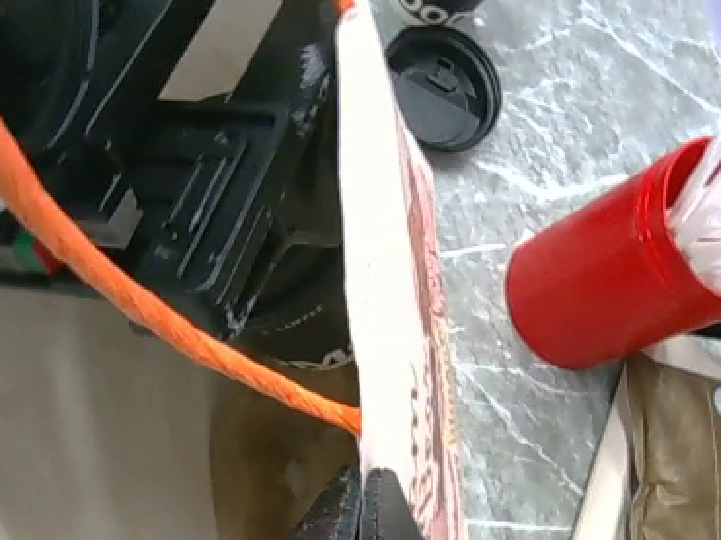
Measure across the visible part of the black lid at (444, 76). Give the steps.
Physical span ≈ 9.1 cm
Edge pixels: (433, 28), (462, 151)
Span in the image = sqrt((462 - 433)^2 + (151 - 28)^2) = 126 px
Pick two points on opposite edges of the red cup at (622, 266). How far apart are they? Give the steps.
Physical span ≈ 9.9 cm
Edge pixels: (597, 197), (650, 344)
Span in the image = sqrt((650 - 597)^2 + (344 - 197)^2) = 156 px
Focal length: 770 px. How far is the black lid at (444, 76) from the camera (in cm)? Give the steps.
Depth = focal length * physical span / span in the image = 770 * 9.1 / 126 = 55.6 cm
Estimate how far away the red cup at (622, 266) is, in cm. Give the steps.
Depth = focal length * physical span / span in the image = 770 * 9.9 / 156 = 48.9 cm
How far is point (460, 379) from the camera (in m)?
0.518
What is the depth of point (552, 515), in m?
0.527
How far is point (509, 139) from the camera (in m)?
0.580
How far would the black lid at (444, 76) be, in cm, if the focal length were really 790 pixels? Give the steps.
Depth = focal length * physical span / span in the image = 790 * 9.1 / 126 = 57.1 cm
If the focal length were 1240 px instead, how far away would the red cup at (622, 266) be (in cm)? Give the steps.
Depth = focal length * physical span / span in the image = 1240 * 9.9 / 156 = 78.7 cm
